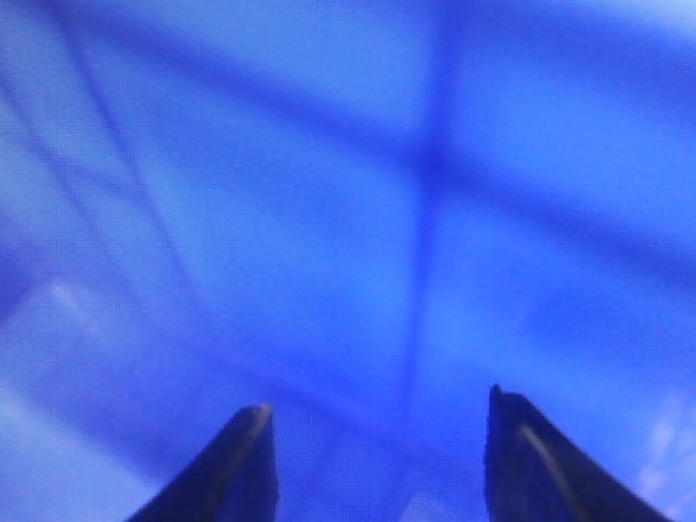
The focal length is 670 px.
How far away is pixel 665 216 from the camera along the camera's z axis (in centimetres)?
7.6

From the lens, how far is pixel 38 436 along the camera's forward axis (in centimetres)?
19.7

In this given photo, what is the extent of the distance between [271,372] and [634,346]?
121mm

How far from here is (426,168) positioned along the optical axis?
9.1 cm

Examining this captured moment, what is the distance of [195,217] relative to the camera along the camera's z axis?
141 mm

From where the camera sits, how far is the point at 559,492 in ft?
0.264

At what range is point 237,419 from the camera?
0.106 metres

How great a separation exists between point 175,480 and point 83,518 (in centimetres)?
11.9

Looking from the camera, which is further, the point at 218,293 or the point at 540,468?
the point at 218,293

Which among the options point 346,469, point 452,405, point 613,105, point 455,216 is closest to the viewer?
point 613,105

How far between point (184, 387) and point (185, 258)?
57 mm

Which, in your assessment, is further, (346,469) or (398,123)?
(346,469)

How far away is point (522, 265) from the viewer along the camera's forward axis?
0.097 metres

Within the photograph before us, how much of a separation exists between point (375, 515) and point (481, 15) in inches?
5.91

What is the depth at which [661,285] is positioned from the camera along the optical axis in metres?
0.086

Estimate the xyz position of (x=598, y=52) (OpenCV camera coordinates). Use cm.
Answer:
(2.4, -2.0, 6.5)

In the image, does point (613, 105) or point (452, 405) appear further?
point (452, 405)

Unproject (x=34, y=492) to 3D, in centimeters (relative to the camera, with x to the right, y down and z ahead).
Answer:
(-8.6, 6.4, 18.9)

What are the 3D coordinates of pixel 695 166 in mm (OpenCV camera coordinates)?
(36, -10, 69)

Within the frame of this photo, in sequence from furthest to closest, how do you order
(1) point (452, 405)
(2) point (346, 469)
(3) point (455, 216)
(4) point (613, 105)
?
1. (2) point (346, 469)
2. (1) point (452, 405)
3. (3) point (455, 216)
4. (4) point (613, 105)

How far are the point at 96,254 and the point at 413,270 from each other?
0.370 feet

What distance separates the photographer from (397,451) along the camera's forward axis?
0.191 meters

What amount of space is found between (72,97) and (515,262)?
0.282 ft
